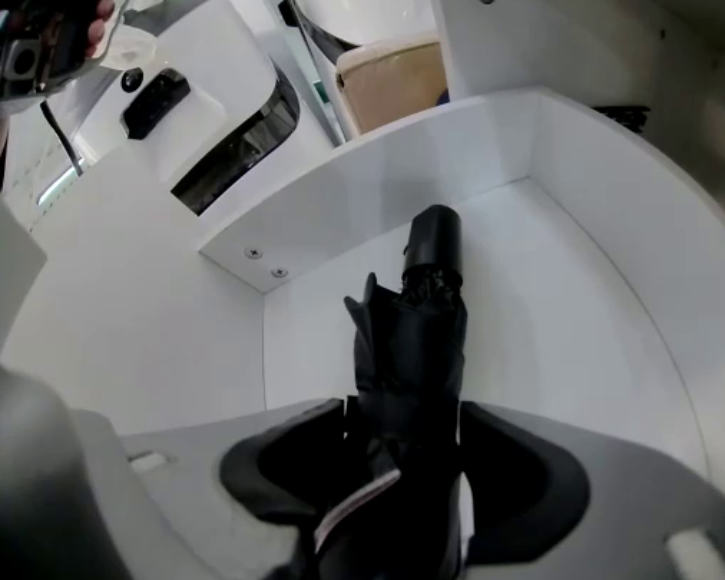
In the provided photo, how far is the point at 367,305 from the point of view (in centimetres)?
9.9

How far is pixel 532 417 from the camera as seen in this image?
6.3cm

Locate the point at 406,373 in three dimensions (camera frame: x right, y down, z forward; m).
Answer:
(0.018, 0.036, 0.088)

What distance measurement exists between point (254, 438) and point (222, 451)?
1.2 centimetres

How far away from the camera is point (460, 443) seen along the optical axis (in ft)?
0.28

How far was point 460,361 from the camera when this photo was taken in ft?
0.30

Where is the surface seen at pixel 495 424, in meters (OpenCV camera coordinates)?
(0.050, 0.053, 0.065)

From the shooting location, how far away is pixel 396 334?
0.09 m

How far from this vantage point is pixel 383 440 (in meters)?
0.08

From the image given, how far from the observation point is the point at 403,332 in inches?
3.67

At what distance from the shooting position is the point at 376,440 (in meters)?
0.09

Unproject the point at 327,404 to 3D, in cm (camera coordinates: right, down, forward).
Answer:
(-1.8, 5.4, 9.6)

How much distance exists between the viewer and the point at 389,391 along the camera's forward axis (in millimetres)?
87
